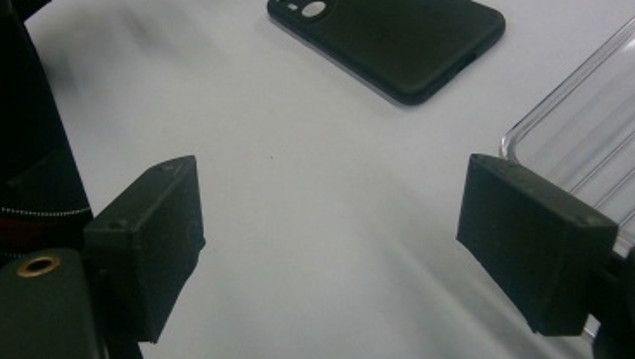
[request] Which has the larger distance to the camera, the surface at (x=133, y=318) or the surface at (x=356, y=166)?
[reply] Between the surface at (x=133, y=318) and the surface at (x=356, y=166), the object deeper in the scene is the surface at (x=356, y=166).
[request] Which has the larger distance to the camera, the surface at (x=328, y=340) or the surface at (x=278, y=170)?
[reply] Between the surface at (x=328, y=340) and the surface at (x=278, y=170), the object deeper in the scene is the surface at (x=278, y=170).
[request] Which has the larger distance to the camera, the surface at (x=389, y=42) or the surface at (x=251, y=304)?
[reply] Between the surface at (x=389, y=42) and the surface at (x=251, y=304), the object deeper in the scene is the surface at (x=389, y=42).
[request] What's the z-distance of the surface at (x=213, y=321) from the camera?
[reply] The surface at (x=213, y=321) has a depth from the camera of 177 mm.
